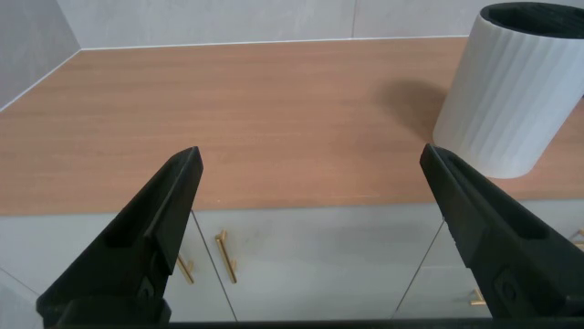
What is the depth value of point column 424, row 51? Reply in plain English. Maybe 0.727 m.
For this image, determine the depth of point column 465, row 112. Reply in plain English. Approximately 0.406 m.
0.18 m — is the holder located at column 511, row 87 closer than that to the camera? No
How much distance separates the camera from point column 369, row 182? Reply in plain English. It's about 0.417 m away.
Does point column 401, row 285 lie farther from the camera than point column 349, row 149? Yes
